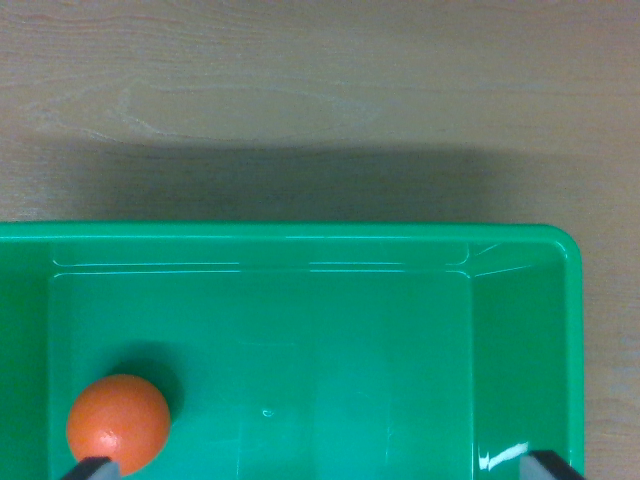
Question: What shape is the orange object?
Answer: Round

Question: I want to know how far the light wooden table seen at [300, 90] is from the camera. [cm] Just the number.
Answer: 51.3

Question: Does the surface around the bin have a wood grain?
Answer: Yes, it does

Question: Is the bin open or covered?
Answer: Open at the top

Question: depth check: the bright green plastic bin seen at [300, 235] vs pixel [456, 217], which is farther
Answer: pixel [456, 217]

